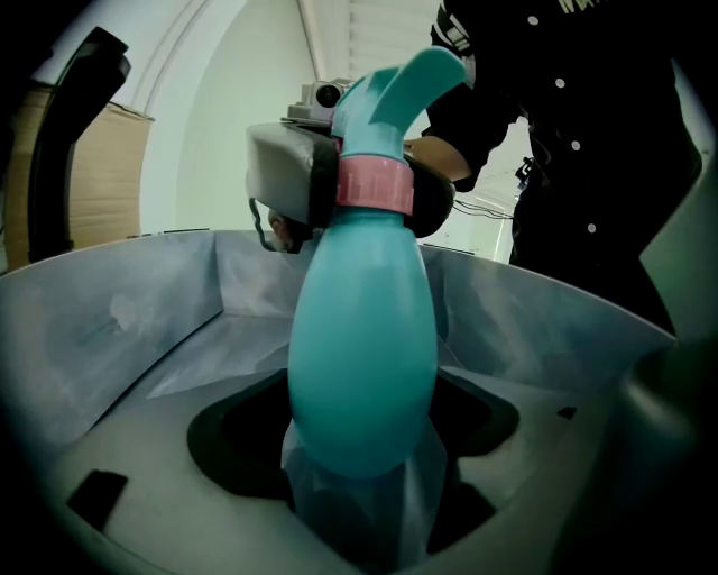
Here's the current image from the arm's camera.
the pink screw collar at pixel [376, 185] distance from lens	53mm
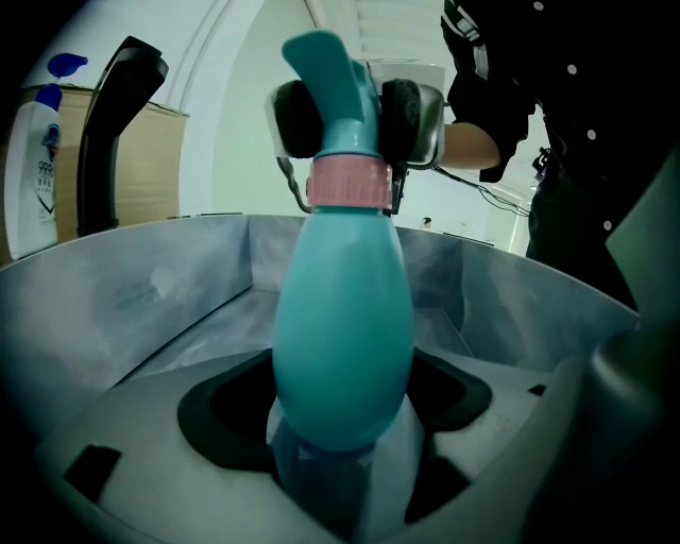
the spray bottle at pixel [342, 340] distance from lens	51mm
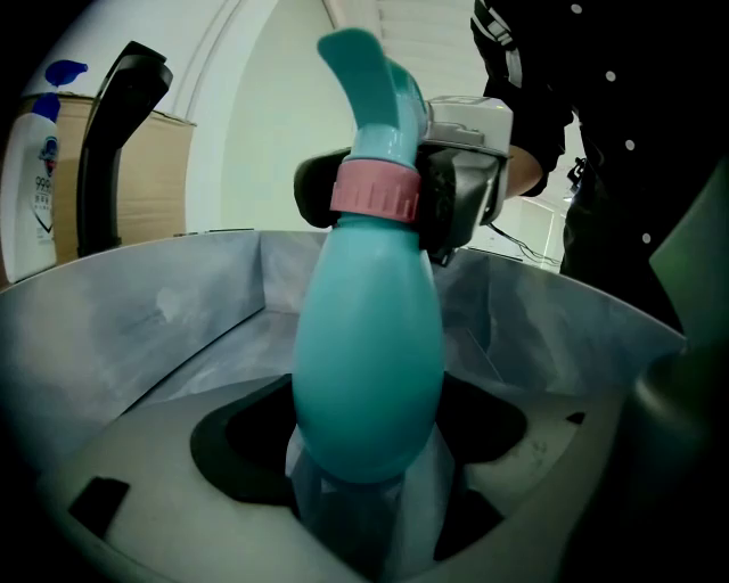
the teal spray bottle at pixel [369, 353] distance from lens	53mm
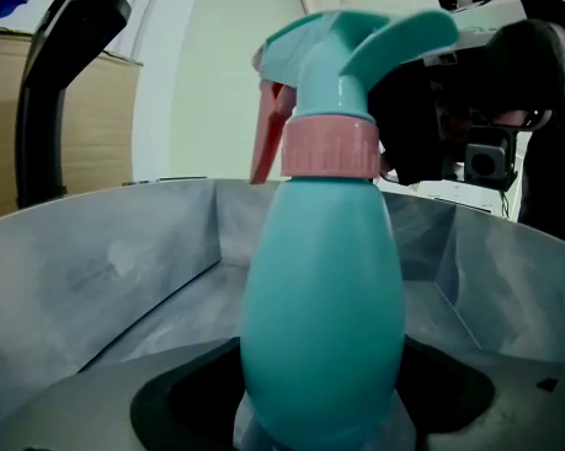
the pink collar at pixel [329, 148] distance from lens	54mm
